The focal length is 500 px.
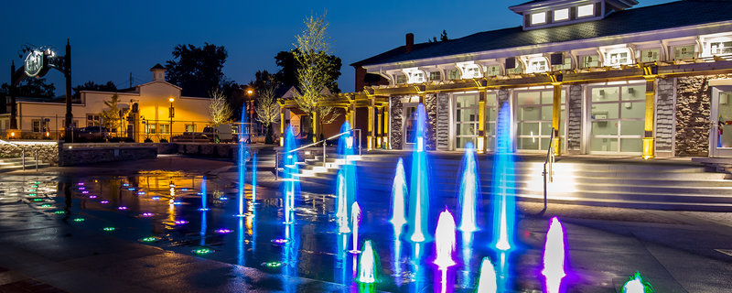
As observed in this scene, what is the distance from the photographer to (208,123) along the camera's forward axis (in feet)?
179

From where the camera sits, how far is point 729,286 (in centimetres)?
601

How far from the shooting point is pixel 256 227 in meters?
9.61

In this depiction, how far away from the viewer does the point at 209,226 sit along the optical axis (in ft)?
31.6

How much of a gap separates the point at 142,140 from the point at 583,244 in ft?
145

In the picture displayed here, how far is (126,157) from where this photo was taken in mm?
30172

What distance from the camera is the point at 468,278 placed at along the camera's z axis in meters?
6.32

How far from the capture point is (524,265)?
23.0 feet

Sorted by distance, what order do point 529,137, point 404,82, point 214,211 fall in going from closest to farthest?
point 214,211 → point 529,137 → point 404,82

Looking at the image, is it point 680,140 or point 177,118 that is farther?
point 177,118

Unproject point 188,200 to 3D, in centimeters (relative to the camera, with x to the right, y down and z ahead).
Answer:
(-471, 144, 1330)

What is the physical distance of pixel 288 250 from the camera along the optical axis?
304 inches

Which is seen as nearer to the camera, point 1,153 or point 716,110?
point 716,110

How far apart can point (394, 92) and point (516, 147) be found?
659cm

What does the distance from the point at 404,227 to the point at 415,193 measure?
570 cm

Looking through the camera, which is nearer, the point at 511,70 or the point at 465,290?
the point at 465,290

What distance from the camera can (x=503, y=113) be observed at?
2209 centimetres

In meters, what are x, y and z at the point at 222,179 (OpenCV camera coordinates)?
(-5.63, 1.31, 19.73)

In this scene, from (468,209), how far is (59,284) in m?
8.70

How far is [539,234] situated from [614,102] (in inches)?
491

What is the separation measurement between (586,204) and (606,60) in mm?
9314

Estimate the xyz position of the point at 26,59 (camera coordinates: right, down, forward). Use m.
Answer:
(-21.52, -5.47, 31.80)

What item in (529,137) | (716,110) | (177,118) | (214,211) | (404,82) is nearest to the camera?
(214,211)
